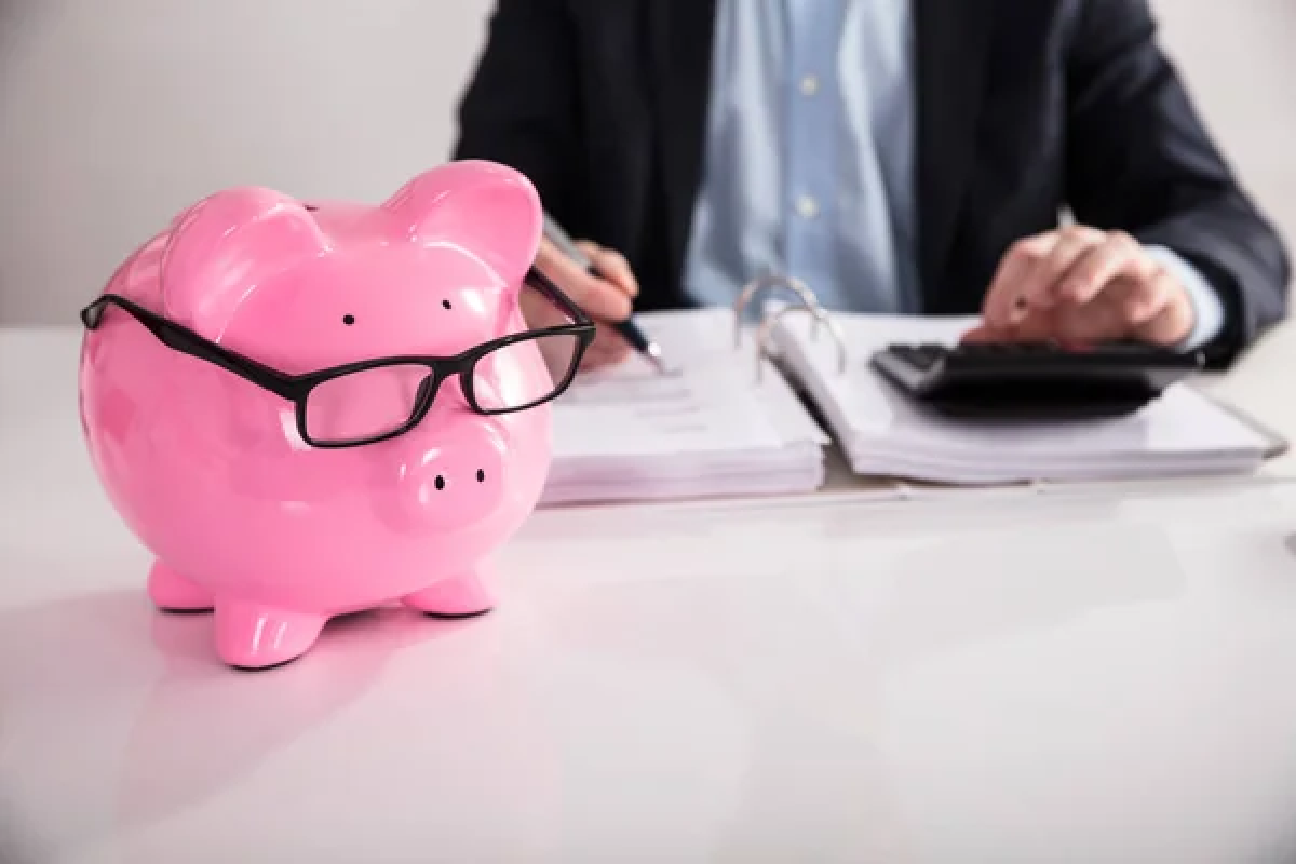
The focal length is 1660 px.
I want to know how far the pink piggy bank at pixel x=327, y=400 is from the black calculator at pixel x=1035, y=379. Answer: distance from the pink piggy bank at pixel x=327, y=400 to the black calculator at pixel x=1035, y=379 is roughly 402 mm
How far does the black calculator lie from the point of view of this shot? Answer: In camera coordinates, the black calculator has a depth of 865 mm.
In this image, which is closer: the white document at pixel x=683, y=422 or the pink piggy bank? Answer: Depth-wise, of the white document at pixel x=683, y=422 and the pink piggy bank, the nearer is the pink piggy bank.
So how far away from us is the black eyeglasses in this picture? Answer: The depth of the black eyeglasses is 628 mm.
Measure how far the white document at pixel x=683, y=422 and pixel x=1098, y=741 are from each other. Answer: As the crow flies, the white document at pixel x=683, y=422 to pixel x=1098, y=741 is 307 mm.
